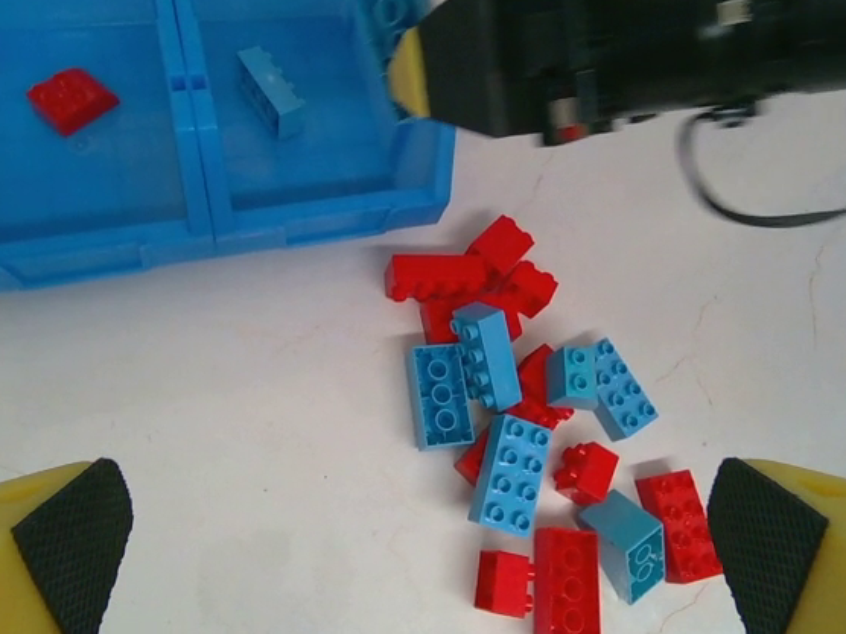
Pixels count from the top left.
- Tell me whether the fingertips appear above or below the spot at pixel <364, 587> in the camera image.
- above
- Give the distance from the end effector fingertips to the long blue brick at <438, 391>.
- 29.9 cm
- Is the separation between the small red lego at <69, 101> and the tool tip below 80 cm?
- yes
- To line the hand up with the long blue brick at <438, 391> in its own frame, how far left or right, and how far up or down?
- right by 1.7 cm and down by 16.8 cm
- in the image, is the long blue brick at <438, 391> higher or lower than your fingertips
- higher
